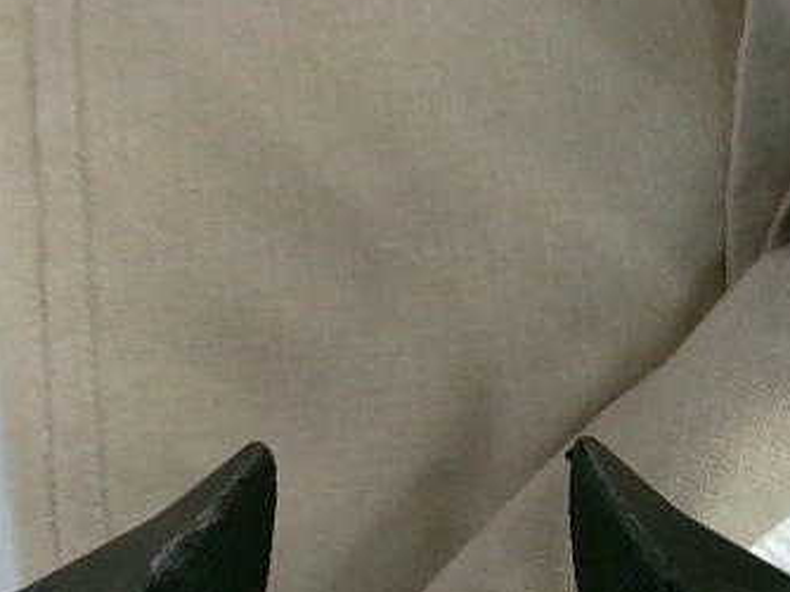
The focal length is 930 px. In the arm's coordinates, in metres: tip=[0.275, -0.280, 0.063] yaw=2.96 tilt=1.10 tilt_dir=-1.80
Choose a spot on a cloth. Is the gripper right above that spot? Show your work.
Cloth: at (403, 176)
Going straight down, the gripper lands at: (396, 483)
Offset right in the image: about 0.002 m
Offset up in the image: about 0.068 m
Image right, in the arm's axes = (cos(yaw), sin(yaw)) = (cos(2.96), sin(2.96)) = (-0.984, 0.181)
Image up, in the arm's axes = (-sin(yaw), cos(yaw)) = (-0.181, -0.984)
Move = offset right * image right + offset up * image up = 0.002 * (-0.984, 0.181) + 0.068 * (-0.181, -0.984) = (-0.014, -0.067) m
Target = tip + move = (0.275, -0.280) + (-0.014, -0.067) = (0.261, -0.347) m
Distance to move = sqrt((-0.014)^2 + (-0.067)^2) = 0.068 m
Lined up (within 0.02 m)? 0.068 >= 0.02, so no
